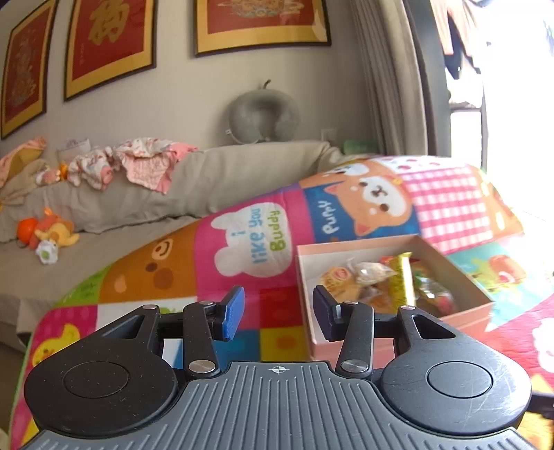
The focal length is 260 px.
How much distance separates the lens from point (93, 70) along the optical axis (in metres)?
1.014

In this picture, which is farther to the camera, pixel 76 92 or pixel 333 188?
pixel 76 92

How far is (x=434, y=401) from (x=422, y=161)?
0.586 meters

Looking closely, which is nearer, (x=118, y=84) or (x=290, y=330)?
(x=290, y=330)

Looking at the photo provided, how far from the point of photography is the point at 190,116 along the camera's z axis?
1.153 m

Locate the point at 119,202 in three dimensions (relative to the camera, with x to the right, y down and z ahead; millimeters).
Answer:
(-742, -122, 1033)

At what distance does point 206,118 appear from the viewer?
115.9cm

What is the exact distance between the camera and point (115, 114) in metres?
1.123

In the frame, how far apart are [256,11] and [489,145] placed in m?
2.576

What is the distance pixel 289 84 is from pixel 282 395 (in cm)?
130.6

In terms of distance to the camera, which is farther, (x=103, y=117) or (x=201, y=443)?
(x=103, y=117)

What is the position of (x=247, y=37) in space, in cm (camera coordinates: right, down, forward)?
(-15.9, -95.8, 102.9)

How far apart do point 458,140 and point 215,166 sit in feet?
9.437

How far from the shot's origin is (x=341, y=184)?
47.1 cm

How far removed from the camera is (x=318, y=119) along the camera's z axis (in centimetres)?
117.7

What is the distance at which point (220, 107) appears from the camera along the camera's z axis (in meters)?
1.147

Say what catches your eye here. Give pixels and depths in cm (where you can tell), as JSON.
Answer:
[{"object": "beige sofa", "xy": [215, 180], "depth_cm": 102.4}, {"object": "bread bun", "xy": [338, 279], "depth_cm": 29.9}, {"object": "grey neck pillow", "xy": [265, 117], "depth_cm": 111.9}, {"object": "plush toy", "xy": [48, 232]}]

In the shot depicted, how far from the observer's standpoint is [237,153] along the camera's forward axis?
1037mm
